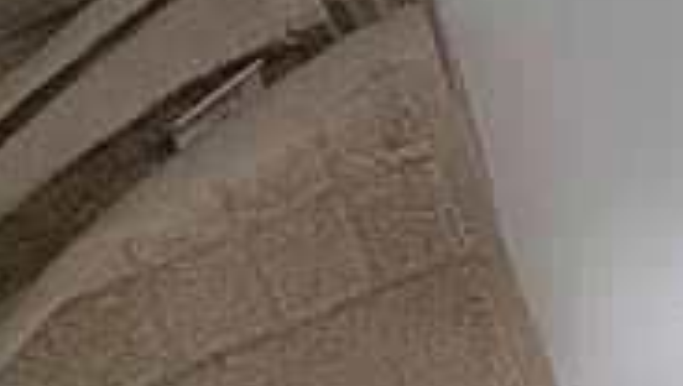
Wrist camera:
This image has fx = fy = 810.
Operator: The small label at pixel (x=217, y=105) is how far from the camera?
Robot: 217 mm
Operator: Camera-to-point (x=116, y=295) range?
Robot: 222 mm
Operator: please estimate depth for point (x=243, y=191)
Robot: 220 mm
